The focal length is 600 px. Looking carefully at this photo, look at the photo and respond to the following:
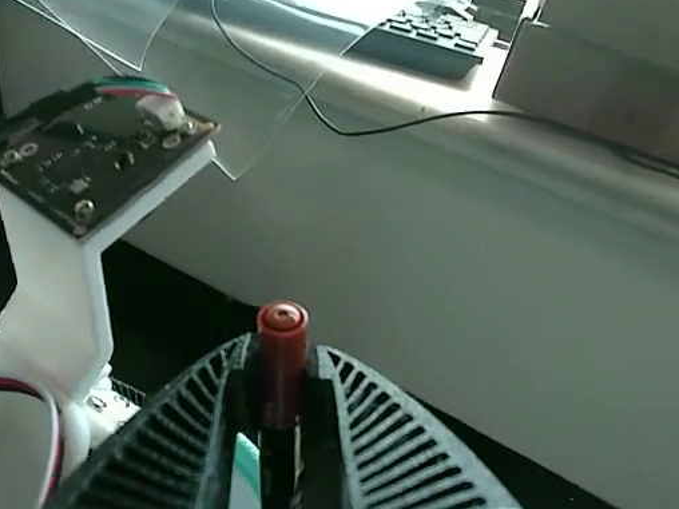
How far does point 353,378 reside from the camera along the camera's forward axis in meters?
0.12

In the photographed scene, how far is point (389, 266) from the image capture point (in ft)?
1.88

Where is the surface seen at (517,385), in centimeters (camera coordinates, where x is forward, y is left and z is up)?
(56.7, -16.8, -12.3)

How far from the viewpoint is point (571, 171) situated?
0.45m

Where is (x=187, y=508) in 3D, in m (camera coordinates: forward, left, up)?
(0.087, 0.022, -0.037)

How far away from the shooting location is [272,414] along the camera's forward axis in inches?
5.09

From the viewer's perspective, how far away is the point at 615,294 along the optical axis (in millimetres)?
485

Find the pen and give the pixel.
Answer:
[282, 329]

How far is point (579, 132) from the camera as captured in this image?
1.599 ft

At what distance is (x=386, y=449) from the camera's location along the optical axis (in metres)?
0.10

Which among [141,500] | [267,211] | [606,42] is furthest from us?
[267,211]

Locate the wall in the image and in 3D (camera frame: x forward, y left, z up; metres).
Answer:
(529, 344), at (0.542, -0.171, -0.080)

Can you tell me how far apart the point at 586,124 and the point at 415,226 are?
16.0 centimetres

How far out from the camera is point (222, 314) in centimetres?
65.7

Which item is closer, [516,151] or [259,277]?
[516,151]

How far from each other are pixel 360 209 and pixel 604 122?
21.3 centimetres

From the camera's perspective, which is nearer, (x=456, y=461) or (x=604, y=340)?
(x=456, y=461)

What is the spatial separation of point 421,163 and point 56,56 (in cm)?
45.9

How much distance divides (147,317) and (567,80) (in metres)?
0.47
